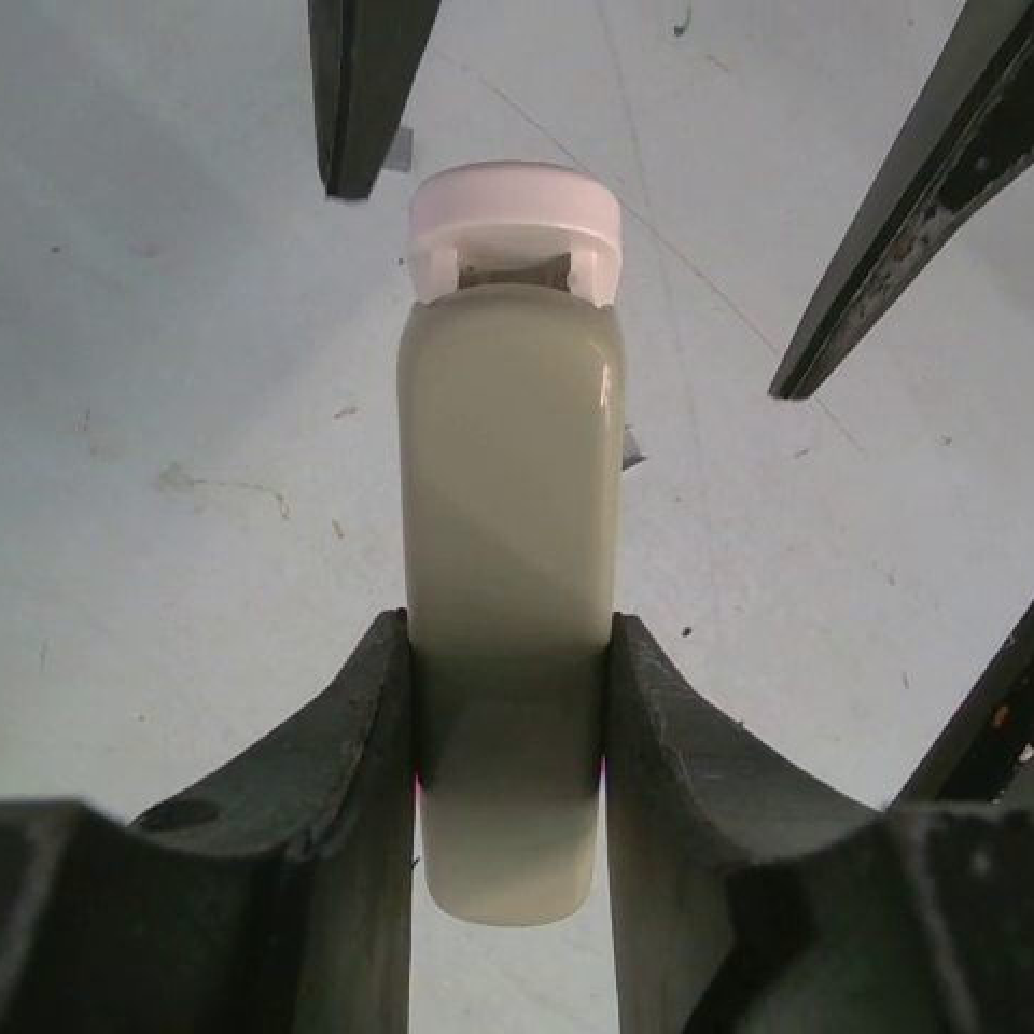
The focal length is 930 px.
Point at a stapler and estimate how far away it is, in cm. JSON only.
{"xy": [507, 451], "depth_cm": 11.3}
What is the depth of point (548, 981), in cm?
30.8
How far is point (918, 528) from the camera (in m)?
0.352
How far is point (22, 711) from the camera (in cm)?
27.0
